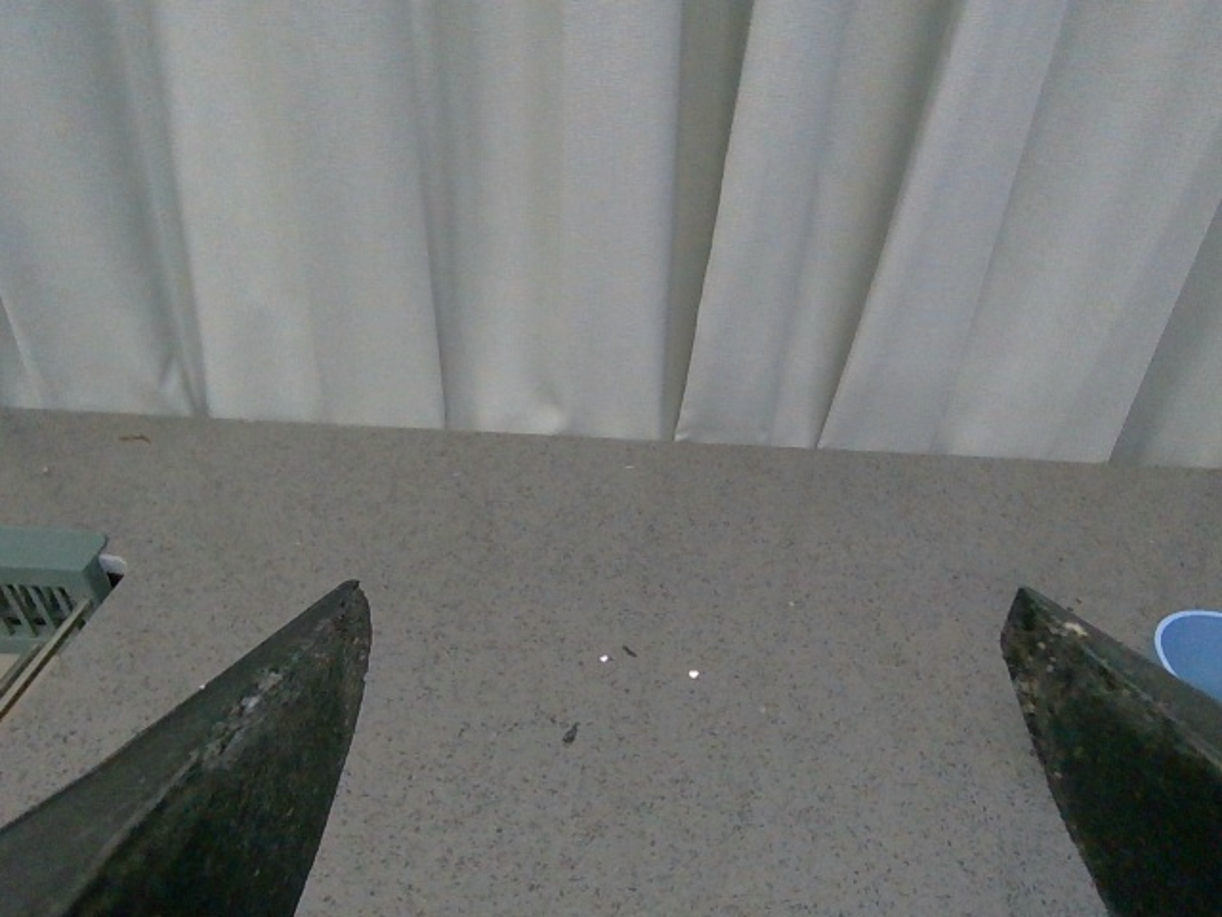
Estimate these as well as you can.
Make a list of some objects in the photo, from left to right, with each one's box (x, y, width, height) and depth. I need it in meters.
white curtain: [0, 0, 1222, 466], 0.554 m
green plastic crate: [0, 527, 111, 126], 0.489 m
blue bowl: [1155, 609, 67, 94], 0.367 m

